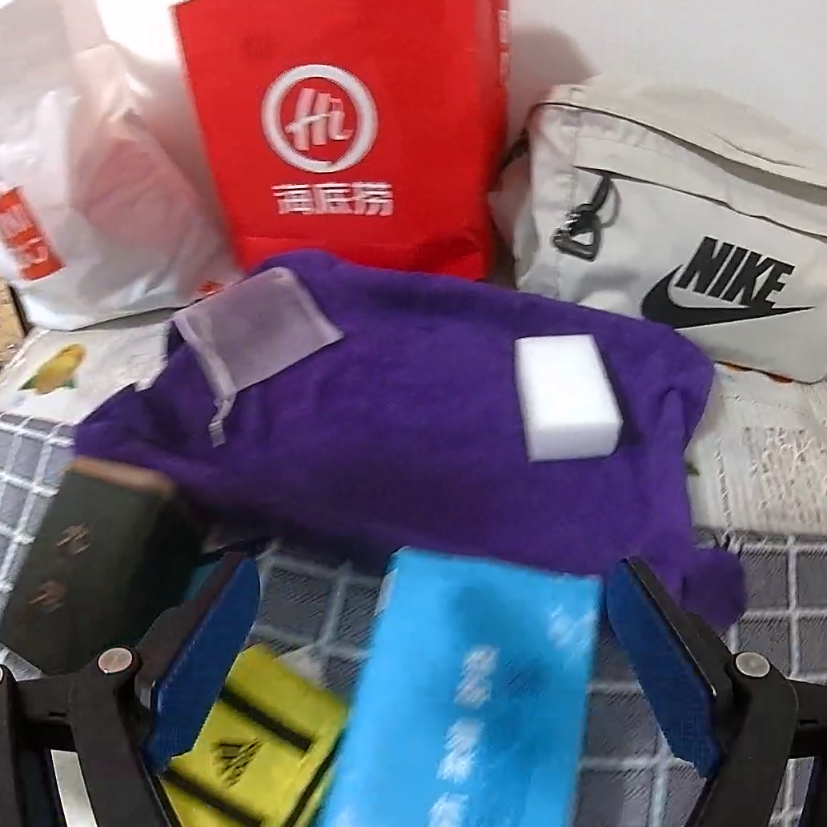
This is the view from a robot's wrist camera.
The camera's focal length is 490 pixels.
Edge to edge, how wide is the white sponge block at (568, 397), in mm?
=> 57 millimeters
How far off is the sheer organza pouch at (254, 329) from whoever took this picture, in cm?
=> 34.3 centimeters
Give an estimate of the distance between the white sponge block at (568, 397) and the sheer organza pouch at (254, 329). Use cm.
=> 22.6 centimeters
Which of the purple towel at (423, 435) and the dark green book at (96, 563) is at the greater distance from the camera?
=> The purple towel
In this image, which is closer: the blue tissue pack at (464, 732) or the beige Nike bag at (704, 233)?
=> The blue tissue pack
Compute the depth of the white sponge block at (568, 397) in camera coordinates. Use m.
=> 0.279 meters
